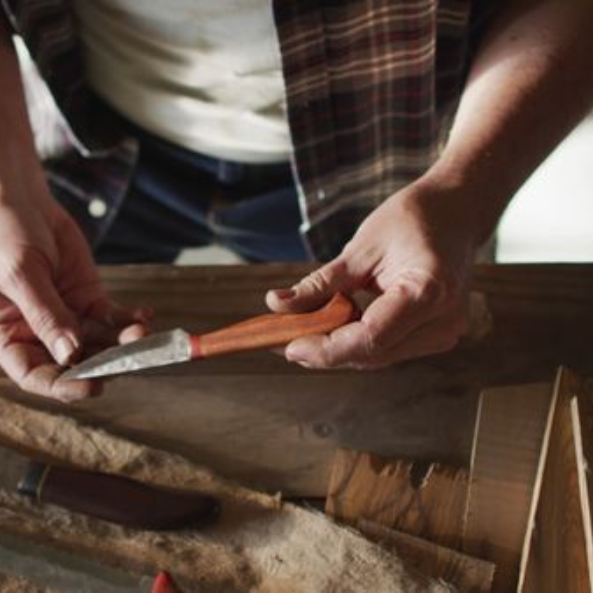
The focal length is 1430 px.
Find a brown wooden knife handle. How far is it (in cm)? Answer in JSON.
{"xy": [118, 499], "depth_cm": 92.2}
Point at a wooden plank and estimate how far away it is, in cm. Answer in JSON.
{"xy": [399, 495], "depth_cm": 93.9}
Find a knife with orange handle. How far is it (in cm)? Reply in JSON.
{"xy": [216, 339], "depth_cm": 90.9}
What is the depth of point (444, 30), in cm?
105.8
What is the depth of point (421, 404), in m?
0.979
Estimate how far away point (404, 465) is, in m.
0.953
